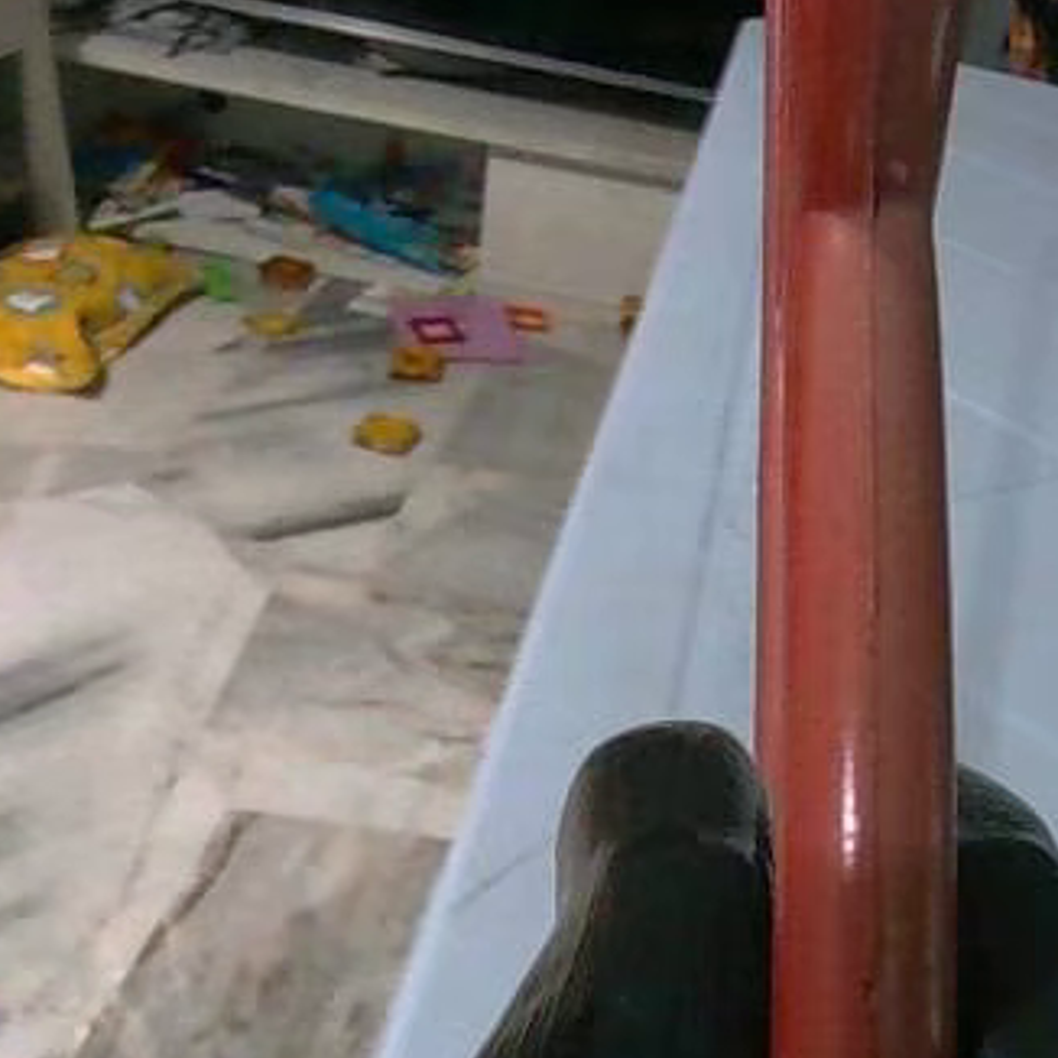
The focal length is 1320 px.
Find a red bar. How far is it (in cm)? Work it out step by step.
Location: (858, 582)
Opposite edges: (754, 709), (952, 711)
Size in the image = sqrt((952 - 754)**2 + (711 - 709)**2) = 198 px
Actual size ~ 1.1 cm
Distance = focal length * actual size / size in the image = 1320 * 1.1 / 198 = 7.3 cm
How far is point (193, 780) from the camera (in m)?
1.156
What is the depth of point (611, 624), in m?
0.264
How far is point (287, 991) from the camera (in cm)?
100.3
